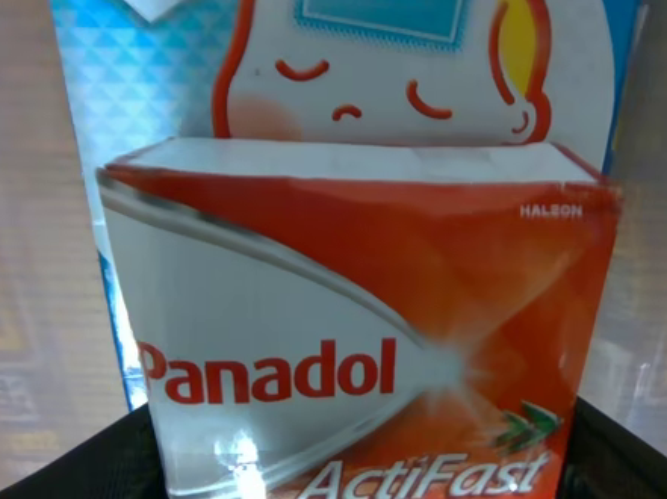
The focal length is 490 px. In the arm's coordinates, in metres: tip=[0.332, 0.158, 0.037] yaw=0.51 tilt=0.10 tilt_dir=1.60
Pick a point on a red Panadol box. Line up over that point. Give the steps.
Red Panadol box: at (360, 327)
Spot straight below the gripper: (368, 429)
Gap right in the image ≈ -0.001 m
Gap up in the image ≈ 0.031 m
Image right, in the arm's axes = (cos(yaw), sin(yaw)) = (cos(0.51), sin(0.51)) = (0.873, 0.488)
Image up, in the arm's axes = (-sin(yaw), cos(yaw)) = (-0.488, 0.873)
Move = gap right × image right + gap up × image up = -0.001 × (0.873, 0.488) + 0.031 × (-0.488, 0.873) = (-0.016, 0.027) m
New position = tip + move = (0.332, 0.158) + (-0.016, 0.027) = (0.316, 0.185) m
Distance to move = √((-0.016)² + 0.027²) = 0.031 m
Lined up before moving (within 0.02 m)? 0.031 ≥ 0.02, so no
